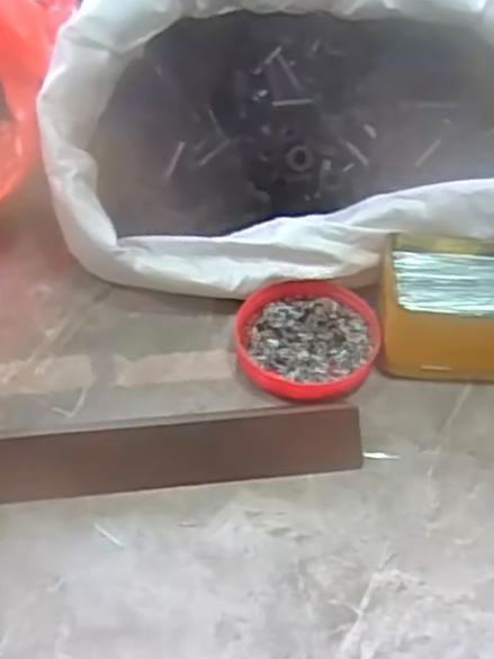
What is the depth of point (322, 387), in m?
0.508
